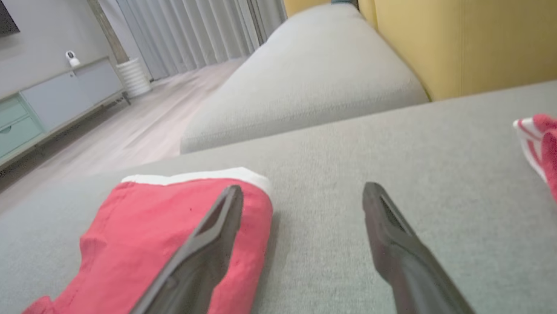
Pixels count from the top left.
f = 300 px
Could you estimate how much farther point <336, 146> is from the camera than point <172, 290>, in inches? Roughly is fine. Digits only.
11

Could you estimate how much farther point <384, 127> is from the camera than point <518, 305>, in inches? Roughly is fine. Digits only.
8

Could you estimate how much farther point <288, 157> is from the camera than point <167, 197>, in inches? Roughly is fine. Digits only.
4

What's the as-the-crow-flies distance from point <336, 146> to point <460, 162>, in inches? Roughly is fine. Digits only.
5

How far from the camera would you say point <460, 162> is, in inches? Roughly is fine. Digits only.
10

